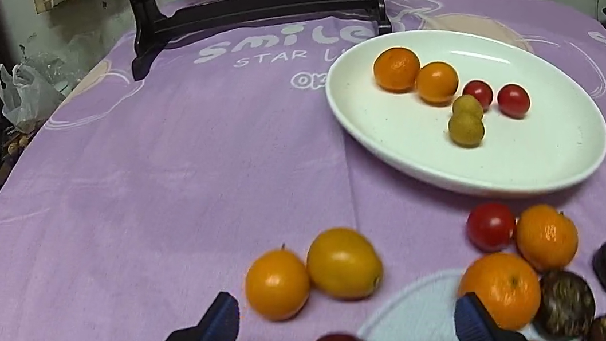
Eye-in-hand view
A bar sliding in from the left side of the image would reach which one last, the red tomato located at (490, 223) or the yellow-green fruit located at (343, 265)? the red tomato
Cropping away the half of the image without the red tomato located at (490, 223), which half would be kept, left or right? right
